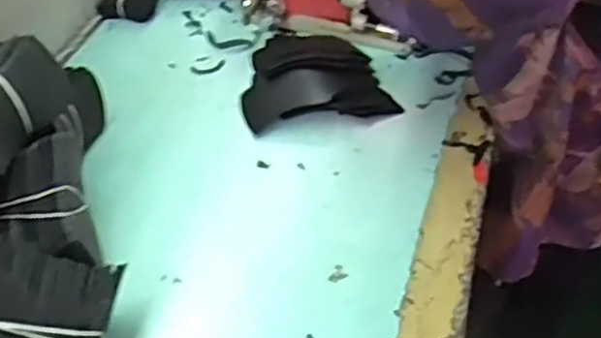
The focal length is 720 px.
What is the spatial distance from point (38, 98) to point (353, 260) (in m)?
0.338

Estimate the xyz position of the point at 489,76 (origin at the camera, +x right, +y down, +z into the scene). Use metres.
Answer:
(0.217, -0.107, 0.832)

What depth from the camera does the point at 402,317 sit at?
0.674 m

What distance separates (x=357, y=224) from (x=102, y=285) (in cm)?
27.0

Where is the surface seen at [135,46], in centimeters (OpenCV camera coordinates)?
(-21.7, -16.1, 93.8)

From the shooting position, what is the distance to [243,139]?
0.830m

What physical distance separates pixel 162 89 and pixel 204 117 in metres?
0.072

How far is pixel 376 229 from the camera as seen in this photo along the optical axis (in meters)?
0.744

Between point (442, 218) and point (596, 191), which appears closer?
point (442, 218)

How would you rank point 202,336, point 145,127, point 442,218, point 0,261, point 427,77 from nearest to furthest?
1. point 0,261
2. point 202,336
3. point 442,218
4. point 145,127
5. point 427,77

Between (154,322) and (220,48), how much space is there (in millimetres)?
412

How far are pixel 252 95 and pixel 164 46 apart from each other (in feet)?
0.518

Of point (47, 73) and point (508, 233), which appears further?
point (508, 233)

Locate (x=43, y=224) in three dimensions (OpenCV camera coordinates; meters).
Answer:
(-0.226, 0.048, 0.629)

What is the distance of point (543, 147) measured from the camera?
2.741 ft

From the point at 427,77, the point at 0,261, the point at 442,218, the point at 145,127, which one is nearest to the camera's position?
the point at 0,261

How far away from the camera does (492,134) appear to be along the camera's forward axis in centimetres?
84.5

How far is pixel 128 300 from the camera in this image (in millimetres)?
677

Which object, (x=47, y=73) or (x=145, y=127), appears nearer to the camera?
(x=47, y=73)

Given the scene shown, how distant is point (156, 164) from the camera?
2.600 ft

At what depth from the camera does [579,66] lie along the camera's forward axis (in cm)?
76.9

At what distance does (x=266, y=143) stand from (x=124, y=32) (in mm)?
285

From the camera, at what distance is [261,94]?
0.876 m
